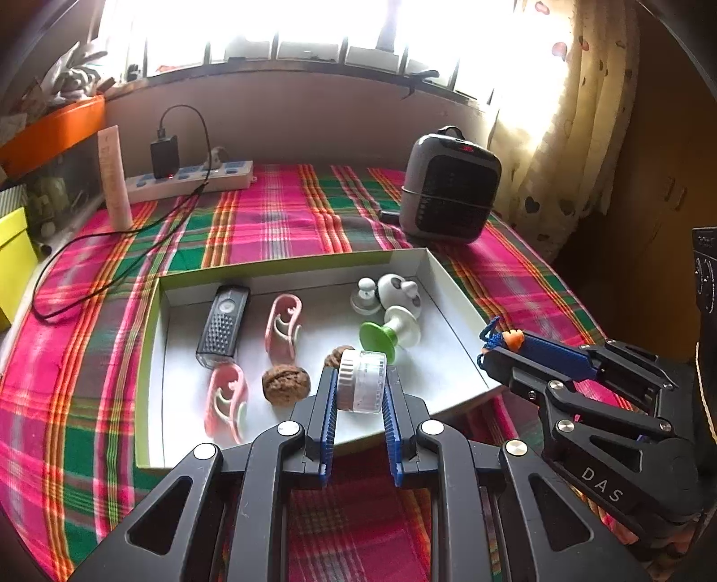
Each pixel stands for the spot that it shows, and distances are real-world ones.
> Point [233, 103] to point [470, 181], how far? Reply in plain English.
Close to 456 mm.
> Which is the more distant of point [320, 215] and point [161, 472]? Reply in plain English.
Probably point [320, 215].
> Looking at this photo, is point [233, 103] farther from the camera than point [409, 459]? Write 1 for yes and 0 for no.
1
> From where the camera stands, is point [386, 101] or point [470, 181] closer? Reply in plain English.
It's point [470, 181].
